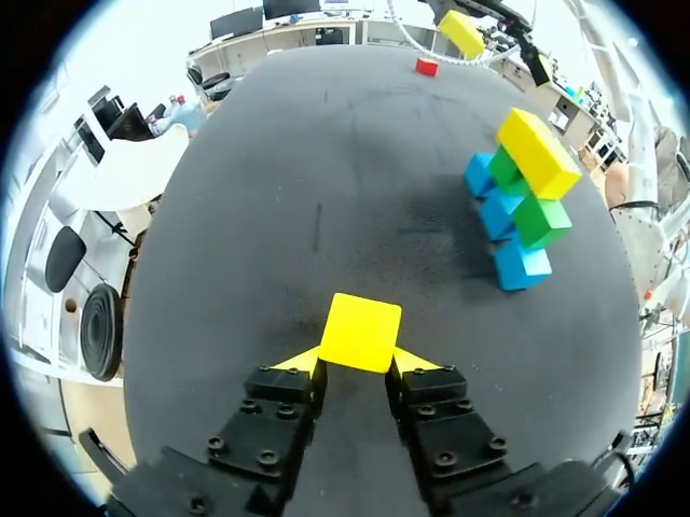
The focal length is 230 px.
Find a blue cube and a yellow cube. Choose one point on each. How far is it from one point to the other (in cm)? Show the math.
Blue cube: pixel (478, 177), depth ≈ 16.9 cm
Yellow cube: pixel (360, 334), depth ≈ 9.7 cm
Difference in the image plane ≈ 15.1 cm
Depth difference = 16.9 - 9.7 = 7.2 cm
Total distance = √(difference in the image plane² + depth difference²) = √(15.1² + 7.2²) = 16.7 cm
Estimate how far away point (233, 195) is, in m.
0.176
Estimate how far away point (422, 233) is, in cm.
16.4
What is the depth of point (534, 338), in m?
0.132
